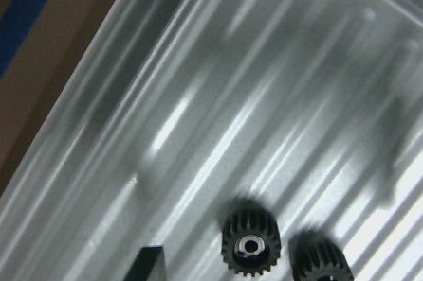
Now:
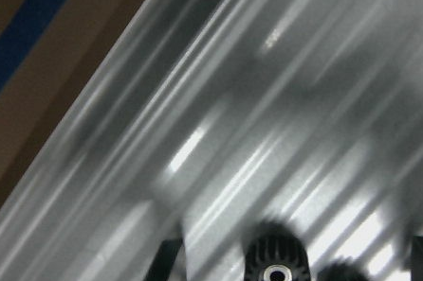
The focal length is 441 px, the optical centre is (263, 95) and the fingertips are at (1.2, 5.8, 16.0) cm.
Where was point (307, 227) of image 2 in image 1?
[276, 200]
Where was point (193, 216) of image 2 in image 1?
[172, 199]
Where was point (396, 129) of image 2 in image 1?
[347, 105]
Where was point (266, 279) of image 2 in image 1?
[242, 249]
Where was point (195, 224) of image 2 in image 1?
[175, 206]
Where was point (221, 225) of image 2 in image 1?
[198, 204]
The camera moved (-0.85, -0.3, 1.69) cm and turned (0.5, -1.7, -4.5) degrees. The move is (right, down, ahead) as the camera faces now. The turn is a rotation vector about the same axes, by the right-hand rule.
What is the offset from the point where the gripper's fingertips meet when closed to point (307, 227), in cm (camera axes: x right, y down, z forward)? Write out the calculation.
Match in image 1: (276, 200)
Lens distortion: small
With the camera's turn undone = (276, 200) rotated by (-0.5, 1.7, 4.5) degrees = (281, 205)
Shift in x = 281 - 307 = -26 px
Pixels from centre = 281 - 263 = 18 px
Depth = (focal length * move right - pixels from centre * move ahead) / shift = (441 * (-0.85) - 18 * 1.69) / (-26) = (-374.85 - 30.42) / (-26) = -405.27 / (-26) = 15.6 cm
Right of the camera = (x - centre x) * depth / focal length = (307 - 263) * 15.6 / 441 = 1.6 cm
Down from the camera = (y - centre y) * depth / focal length = (227 - 95) * 15.6 / 441 = 4.7 cm
From the fingertips = (right, down, depth) - fingertips = (1.6, 4.7, 15.6) - (1.2, 5.8, 16.0) = (0.4, -1.1, -0.4) cm
Between the fingers? maybe
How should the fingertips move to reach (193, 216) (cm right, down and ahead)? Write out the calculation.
Match in image 1: (172, 199)
Lens distortion: small
With the camera's turn undone = (172, 199) rotated by (-0.5, 1.7, 4.5) degrees = (177, 196)
Shift in y = 196 - 216 = -20 px
Pixels from centre = 196 - 95 = 101 px
Depth = (focal length * move down - pixels from centre * move ahead) / shift = (441 * (-0.3) - 101 * 1.69) / (-20) = (-132.3 - 170.69) / (-20) = -302.99 / (-20) = 15.1 cm
Right of the camera = (x - centre x) * depth / focal length = (193 - 263) * 15.1 / 441 = -2.4 cm
Down from the camera = (y - centre y) * depth / focal length = (216 - 95) * 15.1 / 441 = 4.1 cm
From the fingertips = (right, down, depth) - fingertips = (-2.4, 4.1, 15.1) - (1.2, 5.8, 16.0) = (-3.6, -1.7, -0.9) cm
Between the fingers? maybe
